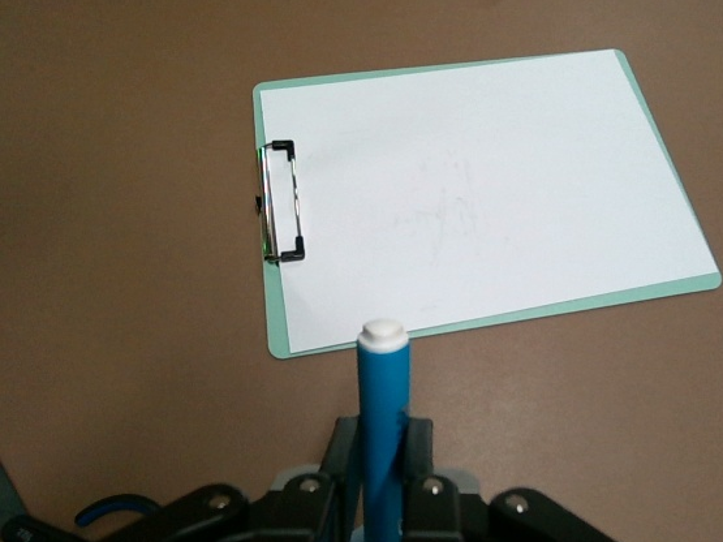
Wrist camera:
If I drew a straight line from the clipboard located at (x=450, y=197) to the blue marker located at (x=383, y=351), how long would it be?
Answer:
23.1 centimeters
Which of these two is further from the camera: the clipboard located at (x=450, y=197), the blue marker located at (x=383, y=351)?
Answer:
the clipboard
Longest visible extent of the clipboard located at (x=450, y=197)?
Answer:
30.8 centimeters
